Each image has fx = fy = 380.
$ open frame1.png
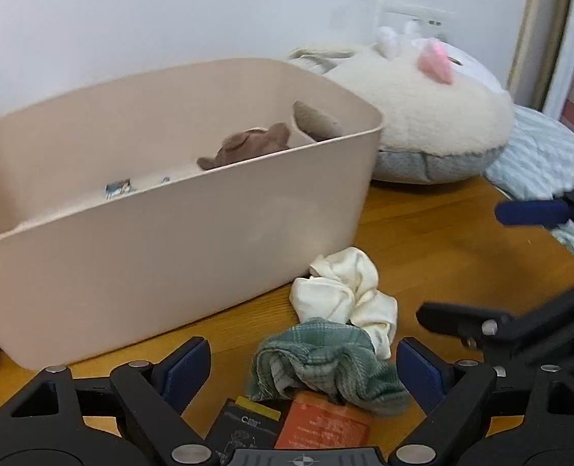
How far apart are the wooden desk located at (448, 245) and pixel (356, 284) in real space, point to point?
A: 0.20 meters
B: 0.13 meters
B: 0.13 meters

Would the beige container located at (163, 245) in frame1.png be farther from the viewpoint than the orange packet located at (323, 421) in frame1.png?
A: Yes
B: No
A: Yes

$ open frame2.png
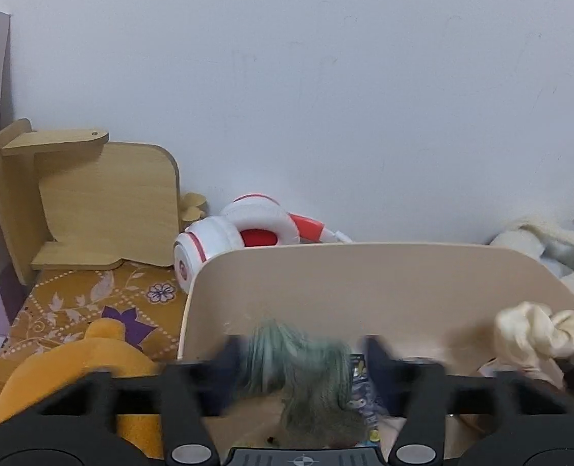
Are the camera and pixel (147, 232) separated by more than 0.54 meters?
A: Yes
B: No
B: No

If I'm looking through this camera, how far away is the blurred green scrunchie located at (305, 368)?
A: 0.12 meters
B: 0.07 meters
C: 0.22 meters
A: 0.12 meters

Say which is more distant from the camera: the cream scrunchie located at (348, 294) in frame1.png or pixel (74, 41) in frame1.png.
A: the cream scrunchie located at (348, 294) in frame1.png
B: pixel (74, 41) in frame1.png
B: pixel (74, 41) in frame1.png

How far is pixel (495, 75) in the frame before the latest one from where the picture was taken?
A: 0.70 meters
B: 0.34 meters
A: 0.70 meters

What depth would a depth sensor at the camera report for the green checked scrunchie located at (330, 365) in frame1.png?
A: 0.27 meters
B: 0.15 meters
B: 0.15 meters

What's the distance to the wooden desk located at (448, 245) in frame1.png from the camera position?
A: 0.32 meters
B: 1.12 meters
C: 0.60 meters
A: 0.32 meters

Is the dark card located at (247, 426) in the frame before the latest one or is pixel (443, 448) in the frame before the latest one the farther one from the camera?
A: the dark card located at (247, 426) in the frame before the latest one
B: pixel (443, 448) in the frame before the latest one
A: the dark card located at (247, 426) in the frame before the latest one

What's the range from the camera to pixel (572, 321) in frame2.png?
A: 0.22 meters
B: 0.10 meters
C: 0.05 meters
A: 0.22 meters

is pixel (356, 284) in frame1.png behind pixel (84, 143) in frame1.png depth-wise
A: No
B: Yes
A: No

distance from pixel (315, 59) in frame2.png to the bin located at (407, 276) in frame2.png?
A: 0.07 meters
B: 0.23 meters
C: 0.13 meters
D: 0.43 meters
B: 0.23 meters

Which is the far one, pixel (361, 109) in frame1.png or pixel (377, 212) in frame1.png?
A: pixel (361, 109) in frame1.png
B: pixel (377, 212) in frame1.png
B: pixel (377, 212) in frame1.png

